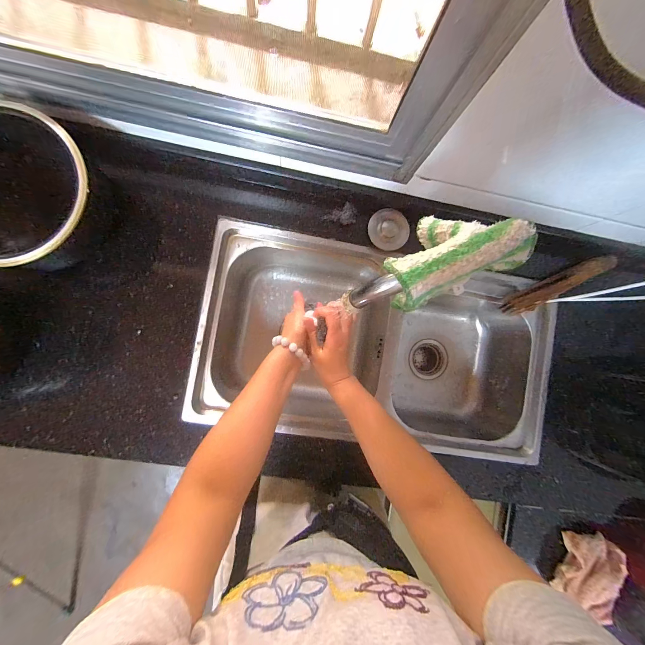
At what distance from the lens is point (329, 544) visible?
466 mm

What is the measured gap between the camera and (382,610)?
22.1cm

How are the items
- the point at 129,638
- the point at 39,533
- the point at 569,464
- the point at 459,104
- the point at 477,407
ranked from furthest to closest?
the point at 39,533 → the point at 569,464 → the point at 477,407 → the point at 459,104 → the point at 129,638

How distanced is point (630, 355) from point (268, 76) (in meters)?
1.042

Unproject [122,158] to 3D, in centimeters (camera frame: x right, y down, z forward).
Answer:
(-35.2, -29.0, 50.1)

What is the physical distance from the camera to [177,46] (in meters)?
0.477

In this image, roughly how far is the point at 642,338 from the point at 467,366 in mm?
419

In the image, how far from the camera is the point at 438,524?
32.9 cm

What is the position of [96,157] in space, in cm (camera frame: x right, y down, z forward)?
(-39.0, -28.5, 49.1)

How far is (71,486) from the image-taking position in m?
1.220

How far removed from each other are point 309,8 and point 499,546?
0.771 metres

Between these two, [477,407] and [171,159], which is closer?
[171,159]

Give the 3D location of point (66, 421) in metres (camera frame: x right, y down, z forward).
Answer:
(-0.474, 0.183, 0.525)

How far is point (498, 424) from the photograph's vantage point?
63.7 cm

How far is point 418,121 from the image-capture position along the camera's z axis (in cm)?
37.5

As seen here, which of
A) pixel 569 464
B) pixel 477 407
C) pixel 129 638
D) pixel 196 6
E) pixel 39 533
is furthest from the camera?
pixel 39 533

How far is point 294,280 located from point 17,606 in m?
1.776

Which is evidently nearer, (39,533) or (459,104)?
(459,104)

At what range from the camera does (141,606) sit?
205 millimetres

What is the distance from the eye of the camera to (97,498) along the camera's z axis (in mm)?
1250

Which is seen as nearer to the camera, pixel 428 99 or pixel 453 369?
pixel 428 99

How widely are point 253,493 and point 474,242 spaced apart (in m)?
0.676

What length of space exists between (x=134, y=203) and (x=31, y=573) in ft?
5.185
